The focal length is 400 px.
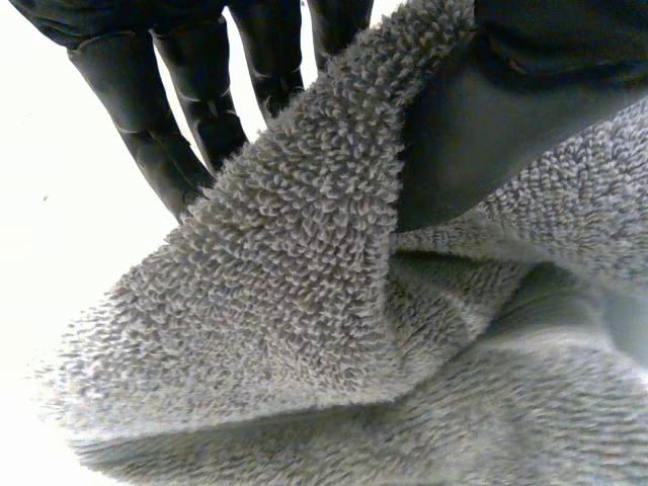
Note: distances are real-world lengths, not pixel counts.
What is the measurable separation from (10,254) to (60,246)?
0.063 meters

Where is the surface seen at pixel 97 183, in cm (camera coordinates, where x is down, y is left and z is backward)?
(-10.0, 36.3, -63.0)

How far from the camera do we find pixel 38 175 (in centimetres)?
58.8

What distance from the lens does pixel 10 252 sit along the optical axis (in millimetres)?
589

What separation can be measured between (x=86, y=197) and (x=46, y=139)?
99mm

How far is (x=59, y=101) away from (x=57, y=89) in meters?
0.017

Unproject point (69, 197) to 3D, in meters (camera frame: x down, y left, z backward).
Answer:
(-0.075, 0.398, -0.614)

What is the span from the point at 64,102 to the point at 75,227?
0.618 ft

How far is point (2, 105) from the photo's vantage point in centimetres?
55.0

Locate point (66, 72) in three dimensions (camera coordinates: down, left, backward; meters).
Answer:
(-0.255, 0.379, -0.578)

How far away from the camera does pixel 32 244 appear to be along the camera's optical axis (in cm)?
60.1

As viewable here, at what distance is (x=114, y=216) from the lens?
2.141 ft

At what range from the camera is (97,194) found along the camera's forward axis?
2.078ft

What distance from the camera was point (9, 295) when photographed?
0.593 meters

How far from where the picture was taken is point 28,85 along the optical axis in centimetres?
55.9

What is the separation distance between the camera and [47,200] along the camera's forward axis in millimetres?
600
